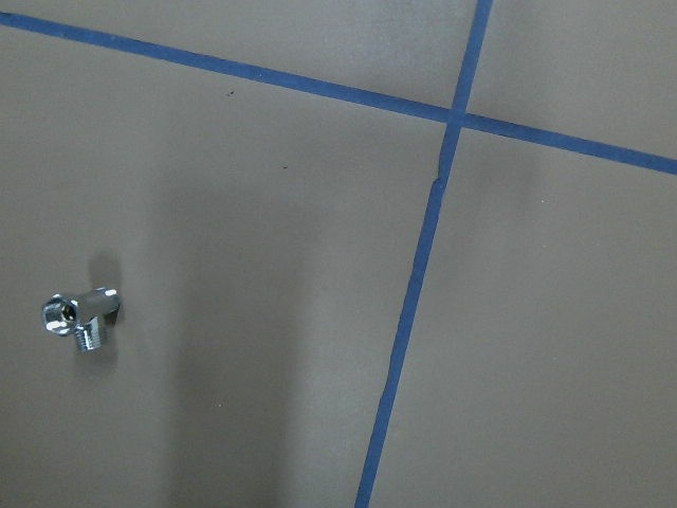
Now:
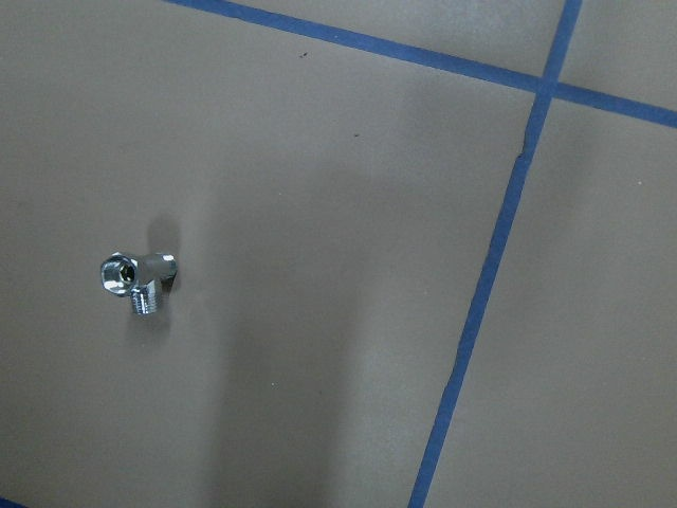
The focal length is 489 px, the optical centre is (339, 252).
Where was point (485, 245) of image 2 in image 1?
[409, 264]
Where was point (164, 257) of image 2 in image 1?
[106, 293]
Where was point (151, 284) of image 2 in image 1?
[94, 320]
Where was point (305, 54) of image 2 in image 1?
[232, 92]
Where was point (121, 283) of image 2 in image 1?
[63, 322]
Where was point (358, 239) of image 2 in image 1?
[292, 265]
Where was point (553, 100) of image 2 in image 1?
[462, 129]
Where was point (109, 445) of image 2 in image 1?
[64, 476]
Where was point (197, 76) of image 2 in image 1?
[128, 116]
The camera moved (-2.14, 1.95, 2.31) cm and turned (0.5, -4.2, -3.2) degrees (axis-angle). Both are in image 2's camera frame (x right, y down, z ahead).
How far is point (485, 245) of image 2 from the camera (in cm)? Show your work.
In image 1: (409, 264)
Lens distortion: small
With the camera's turn undone = (409, 264) rotated by (-0.5, 4.2, 3.2) degrees = (445, 273)
Disparity in x = 445 − 485 = -40 px
Pixels from centre = 445 − 339 = 106 px
Depth = (focal length × move right − pixels from centre × move ahead) ÷ disparity = (489 × (-2.14) − 106 × 2.31) ÷ (-40) = (-1046.46 − 244.86) ÷ (-40) = -1291.32 ÷ (-40) = 32.3 cm
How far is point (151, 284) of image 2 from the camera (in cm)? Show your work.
In image 1: (94, 320)
Lens distortion: small
With the camera's turn undone = (94, 320) rotated by (-0.5, 4.2, 3.2) degrees = (134, 310)
Disparity in y = 310 − 284 = 26 px
Pixels from centre = 310 − 252 = 58 px
Depth = (focal length × move down − pixels from centre × move ahead) ÷ disparity = (489 × 1.95 − 58 × 2.31) ÷ 26 = (953.55 − 133.98) ÷ 26 = 819.57 ÷ 26 = 31.5 cm
